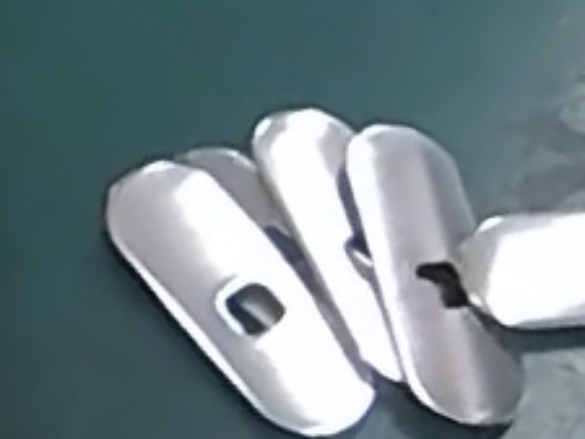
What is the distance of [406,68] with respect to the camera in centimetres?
25.4

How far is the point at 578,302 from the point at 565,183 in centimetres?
2.4

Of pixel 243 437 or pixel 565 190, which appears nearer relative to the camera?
pixel 243 437

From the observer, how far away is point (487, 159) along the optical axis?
0.25 meters

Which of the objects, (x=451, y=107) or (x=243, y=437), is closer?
(x=243, y=437)

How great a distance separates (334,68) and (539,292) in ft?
0.16

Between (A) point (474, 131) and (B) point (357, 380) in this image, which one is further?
(A) point (474, 131)

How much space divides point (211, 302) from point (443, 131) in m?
0.05

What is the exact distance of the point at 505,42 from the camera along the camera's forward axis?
10.23 inches

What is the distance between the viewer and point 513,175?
24.7cm

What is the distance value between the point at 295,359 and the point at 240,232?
2.2 cm

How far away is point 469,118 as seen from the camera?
25.2 cm

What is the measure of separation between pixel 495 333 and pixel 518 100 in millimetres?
44

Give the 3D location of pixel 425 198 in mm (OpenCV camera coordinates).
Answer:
(20, -3, 241)

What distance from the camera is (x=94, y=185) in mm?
240

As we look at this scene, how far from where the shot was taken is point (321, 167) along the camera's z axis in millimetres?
239

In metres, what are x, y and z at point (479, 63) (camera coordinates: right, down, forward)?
(0.030, -0.025, 0.257)

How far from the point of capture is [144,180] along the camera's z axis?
0.24 metres

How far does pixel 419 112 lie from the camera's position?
25.0 cm

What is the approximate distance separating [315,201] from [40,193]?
42mm

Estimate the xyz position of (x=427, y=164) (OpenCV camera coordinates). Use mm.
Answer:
(21, -8, 245)
